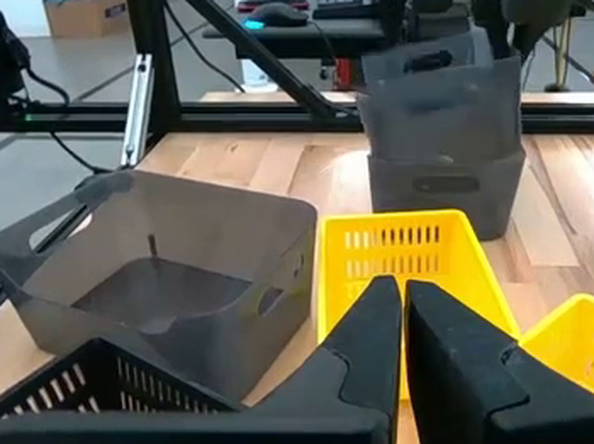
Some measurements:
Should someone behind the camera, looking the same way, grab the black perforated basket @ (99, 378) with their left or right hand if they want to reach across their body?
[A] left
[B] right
B
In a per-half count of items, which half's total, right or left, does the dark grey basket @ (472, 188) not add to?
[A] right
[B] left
B
